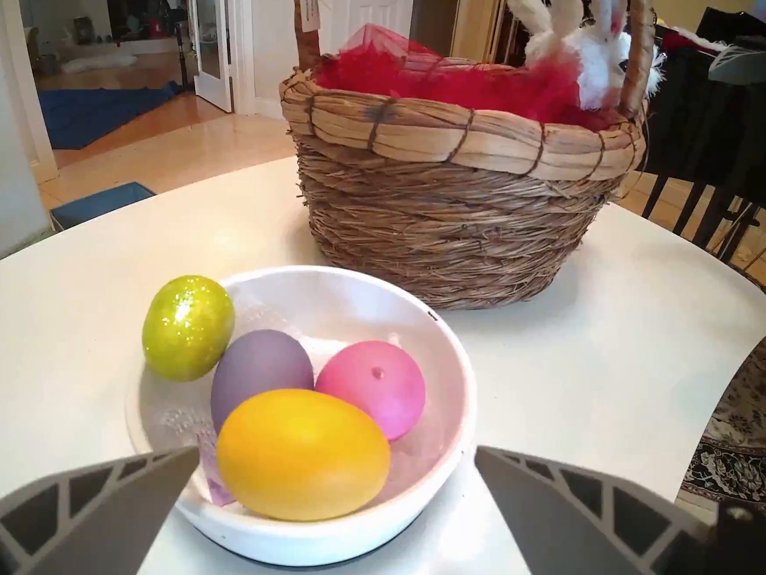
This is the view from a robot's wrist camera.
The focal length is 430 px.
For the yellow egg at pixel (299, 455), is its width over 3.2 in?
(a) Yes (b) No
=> (b) No
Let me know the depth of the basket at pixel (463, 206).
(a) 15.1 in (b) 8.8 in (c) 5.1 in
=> (b) 8.8 in
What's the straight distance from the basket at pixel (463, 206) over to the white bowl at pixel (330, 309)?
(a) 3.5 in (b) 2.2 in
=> (a) 3.5 in
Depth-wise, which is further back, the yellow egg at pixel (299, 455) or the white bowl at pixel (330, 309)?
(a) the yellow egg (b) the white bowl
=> (b) the white bowl
